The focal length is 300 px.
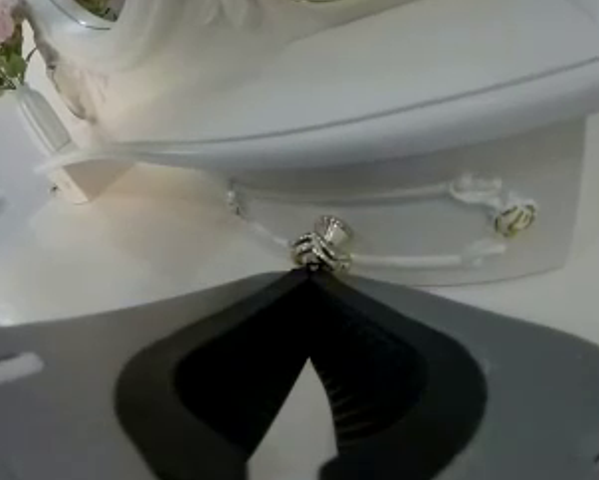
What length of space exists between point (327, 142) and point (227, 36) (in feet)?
0.666

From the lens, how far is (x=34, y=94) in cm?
37.4

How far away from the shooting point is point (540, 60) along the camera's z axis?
0.049m

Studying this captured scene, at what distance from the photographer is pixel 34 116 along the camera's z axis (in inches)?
14.92

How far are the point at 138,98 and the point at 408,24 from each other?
36.7 cm

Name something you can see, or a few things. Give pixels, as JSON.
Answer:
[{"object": "round gold-trimmed knob", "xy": [321, 249]}]

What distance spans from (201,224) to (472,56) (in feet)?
0.867

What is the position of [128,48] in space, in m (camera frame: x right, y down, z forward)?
(-0.191, -0.189, 0.253)

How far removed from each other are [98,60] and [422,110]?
1.401 ft

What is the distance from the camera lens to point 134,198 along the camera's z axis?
0.376 m

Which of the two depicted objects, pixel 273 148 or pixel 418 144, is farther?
pixel 273 148

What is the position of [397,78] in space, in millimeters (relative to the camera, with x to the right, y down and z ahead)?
(28, -44, 74)

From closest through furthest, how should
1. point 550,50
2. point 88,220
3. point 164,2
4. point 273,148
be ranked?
1. point 550,50
2. point 273,148
3. point 164,2
4. point 88,220

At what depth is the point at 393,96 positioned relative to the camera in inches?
2.67

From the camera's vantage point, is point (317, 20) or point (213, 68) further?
point (213, 68)

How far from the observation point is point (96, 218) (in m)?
0.384

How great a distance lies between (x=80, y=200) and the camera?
1.425 ft

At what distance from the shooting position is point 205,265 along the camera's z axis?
24.7 centimetres
